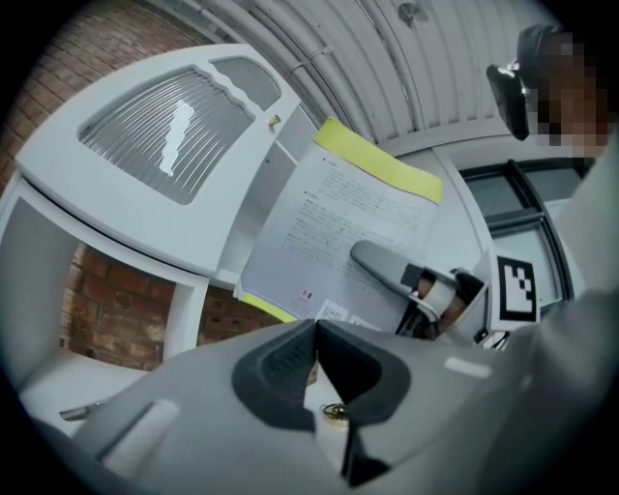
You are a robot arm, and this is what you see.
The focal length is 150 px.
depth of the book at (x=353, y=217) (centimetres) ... 16.6
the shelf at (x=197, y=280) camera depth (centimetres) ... 14.7
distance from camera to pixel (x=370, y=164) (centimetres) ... 17.4
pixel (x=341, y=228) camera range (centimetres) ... 16.6
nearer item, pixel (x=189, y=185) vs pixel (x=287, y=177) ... pixel (x=189, y=185)
